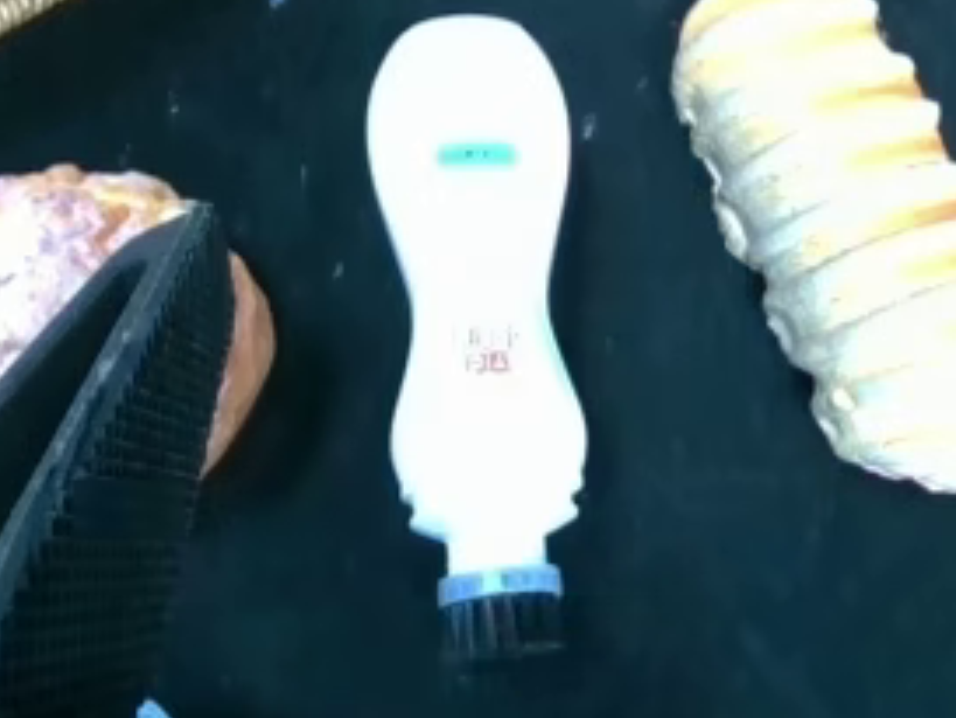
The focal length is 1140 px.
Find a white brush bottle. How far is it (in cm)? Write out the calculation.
Location: (463, 99)
Edges: (461, 17), (498, 657)
Span in pixels = sqrt((498 - 461)**2 + (657 - 17)**2) = 641 px
Physical span ~ 14.7 cm
Distance = focal length * physical span / span in pixels = 1140 * 14.7 / 641 = 26.1 cm
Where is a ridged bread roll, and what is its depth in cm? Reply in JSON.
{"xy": [36, 229], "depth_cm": 21.7}
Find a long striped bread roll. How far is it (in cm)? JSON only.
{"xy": [852, 222], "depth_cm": 27.4}
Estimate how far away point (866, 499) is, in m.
0.284
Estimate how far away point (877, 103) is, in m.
0.289
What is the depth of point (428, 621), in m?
0.255
